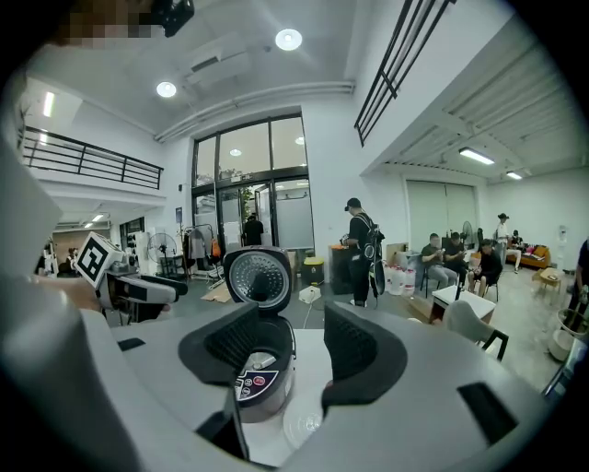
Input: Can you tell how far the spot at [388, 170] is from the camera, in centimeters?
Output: 272.9 centimeters
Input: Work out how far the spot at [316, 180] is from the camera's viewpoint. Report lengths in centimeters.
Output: 303.6 centimeters
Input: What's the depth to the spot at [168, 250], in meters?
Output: 3.146 meters
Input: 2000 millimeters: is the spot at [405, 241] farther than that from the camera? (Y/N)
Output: Y
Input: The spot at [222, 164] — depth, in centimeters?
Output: 351.8 centimeters
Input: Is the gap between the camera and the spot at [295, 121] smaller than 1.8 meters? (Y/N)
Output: N
